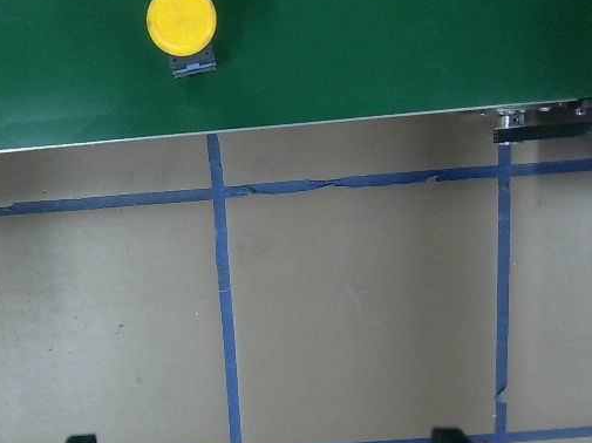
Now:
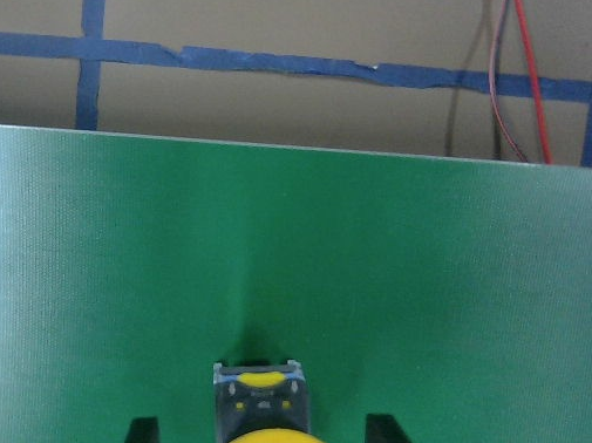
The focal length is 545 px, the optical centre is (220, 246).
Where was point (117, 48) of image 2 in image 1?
out of view
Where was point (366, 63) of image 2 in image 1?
out of view
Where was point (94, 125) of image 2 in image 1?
out of view
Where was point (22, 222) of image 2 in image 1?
out of view
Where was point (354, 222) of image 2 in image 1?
out of view
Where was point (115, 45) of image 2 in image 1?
out of view
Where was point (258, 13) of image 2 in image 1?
out of view
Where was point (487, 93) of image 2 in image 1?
out of view
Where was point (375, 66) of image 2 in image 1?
out of view
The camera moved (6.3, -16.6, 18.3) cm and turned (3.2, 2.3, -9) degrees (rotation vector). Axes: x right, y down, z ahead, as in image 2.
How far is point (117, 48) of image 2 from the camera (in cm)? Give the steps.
Match in image 1: out of view, so can't triangulate
Depth ≈ 24.9 cm
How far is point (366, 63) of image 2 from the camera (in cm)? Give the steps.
Match in image 1: out of view, so can't triangulate
Depth ≈ 25.0 cm
